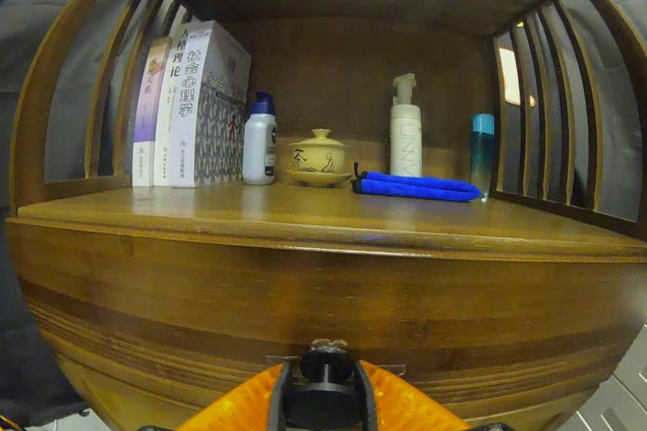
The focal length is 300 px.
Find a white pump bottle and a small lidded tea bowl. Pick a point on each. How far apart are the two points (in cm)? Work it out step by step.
White pump bottle: at (404, 130), depth: about 36.7 cm
Small lidded tea bowl: at (318, 156), depth: about 34.8 cm
Difference across the image: about 12.8 cm
Depth difference = 36.7 - 34.8 = 1.9 cm
Distance = sqrt(difference across the image^2 + depth difference^2) = sqrt(12.8^2 + 1.9^2) = 12.9 cm
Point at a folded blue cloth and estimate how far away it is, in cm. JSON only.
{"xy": [415, 186], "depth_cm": 31.3}
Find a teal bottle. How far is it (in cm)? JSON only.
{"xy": [482, 153], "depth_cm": 35.8}
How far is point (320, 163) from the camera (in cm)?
35.2
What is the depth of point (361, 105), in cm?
43.6
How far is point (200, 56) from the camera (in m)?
0.261
